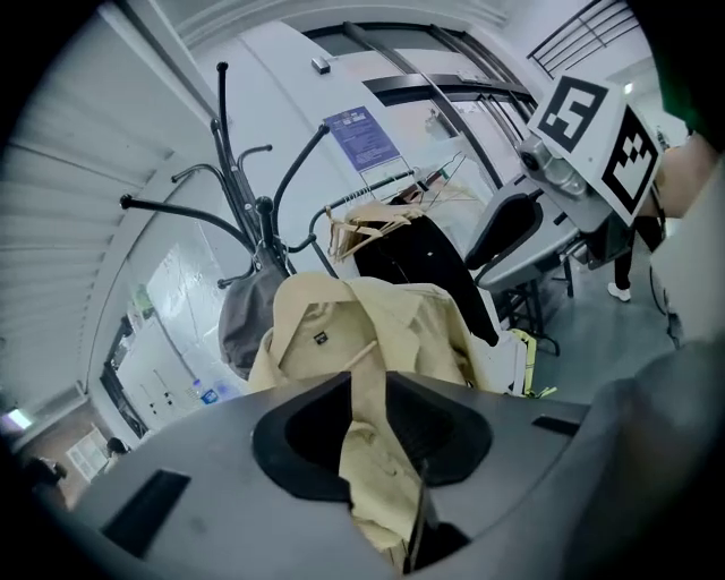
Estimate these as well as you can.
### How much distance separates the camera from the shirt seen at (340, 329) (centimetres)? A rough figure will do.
26 centimetres

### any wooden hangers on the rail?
Yes, there are wooden hangers on the rail.

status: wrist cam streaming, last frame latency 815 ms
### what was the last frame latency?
The last frame latency was 815 ms.

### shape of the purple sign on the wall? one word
Rectangular

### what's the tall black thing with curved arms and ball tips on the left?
It's a coat stand.

